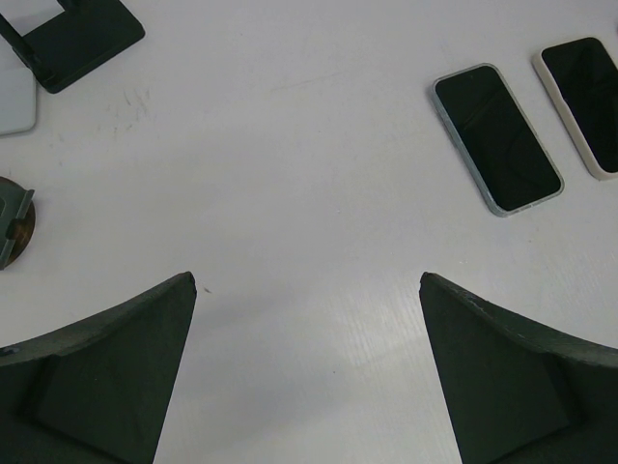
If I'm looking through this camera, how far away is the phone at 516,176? 35.0 centimeters from the camera.
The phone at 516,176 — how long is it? It comes to about 14.8 centimeters.
